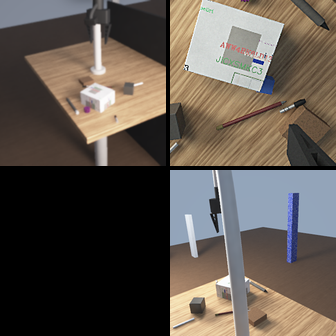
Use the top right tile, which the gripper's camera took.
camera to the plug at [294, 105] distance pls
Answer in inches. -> approx. 17.6 in
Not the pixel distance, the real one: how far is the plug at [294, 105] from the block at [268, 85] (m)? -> approx. 0.072 m
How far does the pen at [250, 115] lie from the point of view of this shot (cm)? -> approx. 44.4 cm
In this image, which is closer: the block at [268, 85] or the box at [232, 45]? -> the box
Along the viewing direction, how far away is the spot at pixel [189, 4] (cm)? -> approx. 37.6 cm
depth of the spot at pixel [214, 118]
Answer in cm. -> approx. 44.6 cm
